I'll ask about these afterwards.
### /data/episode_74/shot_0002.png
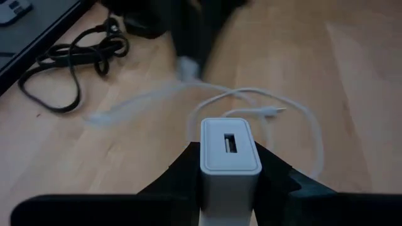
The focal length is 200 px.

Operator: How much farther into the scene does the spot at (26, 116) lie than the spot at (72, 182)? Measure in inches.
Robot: Roughly 2.5 inches.
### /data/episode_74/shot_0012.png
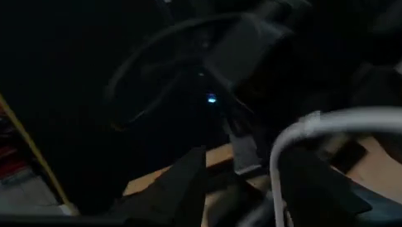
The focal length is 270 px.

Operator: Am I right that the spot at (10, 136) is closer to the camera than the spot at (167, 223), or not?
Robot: No.
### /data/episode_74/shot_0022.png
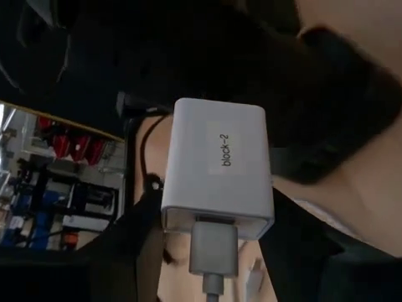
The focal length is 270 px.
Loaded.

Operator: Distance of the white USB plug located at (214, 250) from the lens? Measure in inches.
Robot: Roughly 3.2 inches.
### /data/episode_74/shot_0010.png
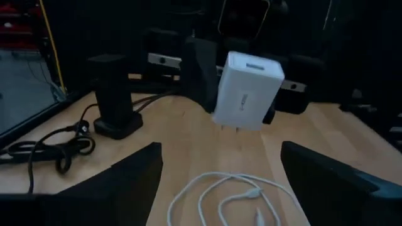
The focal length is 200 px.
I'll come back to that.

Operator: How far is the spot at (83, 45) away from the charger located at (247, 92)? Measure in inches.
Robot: Roughly 50.2 inches.
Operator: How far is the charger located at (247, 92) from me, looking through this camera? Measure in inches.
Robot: Roughly 5.3 inches.
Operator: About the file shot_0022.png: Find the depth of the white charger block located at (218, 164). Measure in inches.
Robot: Roughly 3.5 inches.
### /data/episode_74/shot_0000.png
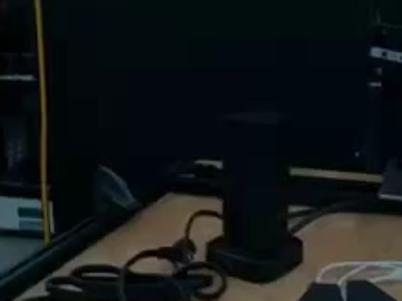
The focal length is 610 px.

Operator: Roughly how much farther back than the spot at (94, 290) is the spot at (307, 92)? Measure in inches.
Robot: Roughly 28.3 inches.
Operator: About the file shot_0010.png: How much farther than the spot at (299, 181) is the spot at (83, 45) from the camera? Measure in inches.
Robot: Roughly 41.1 inches.
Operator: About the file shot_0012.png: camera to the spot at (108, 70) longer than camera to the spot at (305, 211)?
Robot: Yes.
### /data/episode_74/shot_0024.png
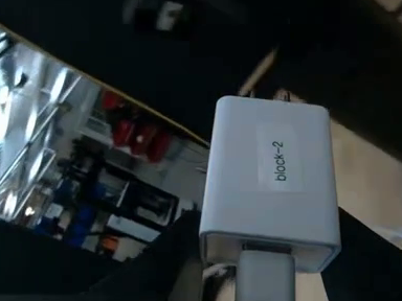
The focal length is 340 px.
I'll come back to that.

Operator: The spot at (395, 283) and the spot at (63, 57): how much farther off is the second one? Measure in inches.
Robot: Roughly 52.0 inches.
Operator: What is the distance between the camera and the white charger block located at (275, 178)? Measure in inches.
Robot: Roughly 3.5 inches.
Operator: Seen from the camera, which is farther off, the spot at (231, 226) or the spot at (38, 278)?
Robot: The spot at (38, 278).
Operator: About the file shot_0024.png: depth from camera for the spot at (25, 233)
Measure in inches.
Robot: Roughly 115.9 inches.
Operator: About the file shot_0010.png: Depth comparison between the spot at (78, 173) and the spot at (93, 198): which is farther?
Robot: The spot at (78, 173).
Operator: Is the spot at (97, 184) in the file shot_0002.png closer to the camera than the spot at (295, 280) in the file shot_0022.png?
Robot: No.
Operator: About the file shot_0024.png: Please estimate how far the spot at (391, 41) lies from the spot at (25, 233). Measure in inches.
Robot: Roughly 129.4 inches.
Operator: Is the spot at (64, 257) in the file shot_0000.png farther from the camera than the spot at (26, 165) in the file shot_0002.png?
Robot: Yes.
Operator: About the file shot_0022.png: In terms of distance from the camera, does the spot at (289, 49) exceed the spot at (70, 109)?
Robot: No.
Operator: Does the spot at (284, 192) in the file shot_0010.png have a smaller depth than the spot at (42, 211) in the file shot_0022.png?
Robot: Yes.
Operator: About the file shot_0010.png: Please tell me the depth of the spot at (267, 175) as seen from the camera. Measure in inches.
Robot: Roughly 12.6 inches.
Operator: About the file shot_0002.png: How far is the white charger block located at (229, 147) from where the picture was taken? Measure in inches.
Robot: Roughly 3.4 inches.
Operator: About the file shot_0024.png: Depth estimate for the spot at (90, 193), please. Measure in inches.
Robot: Roughly 121.6 inches.
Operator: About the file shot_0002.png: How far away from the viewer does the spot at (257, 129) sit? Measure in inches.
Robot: Roughly 8.7 inches.
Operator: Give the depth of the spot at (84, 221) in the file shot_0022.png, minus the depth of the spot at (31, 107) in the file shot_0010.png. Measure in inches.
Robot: 32.2 inches.
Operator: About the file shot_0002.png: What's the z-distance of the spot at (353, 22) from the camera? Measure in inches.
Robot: Roughly 12.5 inches.
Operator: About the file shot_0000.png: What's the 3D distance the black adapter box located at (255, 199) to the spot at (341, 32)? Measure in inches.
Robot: Roughly 28.1 inches.
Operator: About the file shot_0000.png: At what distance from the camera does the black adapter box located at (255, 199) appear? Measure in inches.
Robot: Roughly 21.7 inches.
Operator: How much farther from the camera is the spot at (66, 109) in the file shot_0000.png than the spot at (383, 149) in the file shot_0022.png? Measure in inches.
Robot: 56.2 inches.
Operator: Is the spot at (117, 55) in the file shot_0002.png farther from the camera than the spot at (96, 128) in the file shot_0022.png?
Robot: No.
